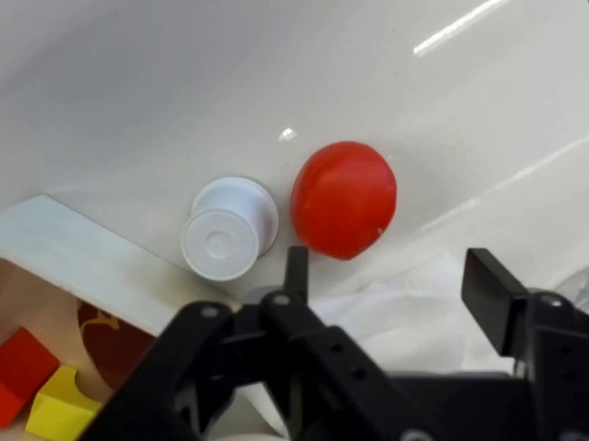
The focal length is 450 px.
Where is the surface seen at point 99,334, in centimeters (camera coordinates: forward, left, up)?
(27.2, 11.7, -6.9)

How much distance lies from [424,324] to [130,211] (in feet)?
0.570

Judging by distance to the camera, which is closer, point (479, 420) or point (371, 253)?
point (479, 420)

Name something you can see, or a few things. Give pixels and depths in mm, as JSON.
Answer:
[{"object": "small white cup", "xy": [229, 230], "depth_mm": 212}]

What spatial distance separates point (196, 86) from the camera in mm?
238

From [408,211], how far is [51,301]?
0.221 meters

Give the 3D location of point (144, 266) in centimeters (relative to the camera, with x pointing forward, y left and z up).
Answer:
(25.2, 8.4, -2.6)

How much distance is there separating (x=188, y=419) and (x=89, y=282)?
0.143m

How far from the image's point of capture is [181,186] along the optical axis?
0.255 m

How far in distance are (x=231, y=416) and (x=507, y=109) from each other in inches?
9.88

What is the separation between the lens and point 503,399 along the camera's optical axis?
0.290ft

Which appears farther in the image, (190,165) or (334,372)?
(190,165)

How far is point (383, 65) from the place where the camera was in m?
0.232

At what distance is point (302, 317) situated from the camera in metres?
0.113

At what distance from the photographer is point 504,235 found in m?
0.258

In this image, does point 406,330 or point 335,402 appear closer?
point 335,402

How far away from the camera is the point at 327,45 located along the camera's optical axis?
23.0 cm

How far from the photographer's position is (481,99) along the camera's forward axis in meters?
0.235
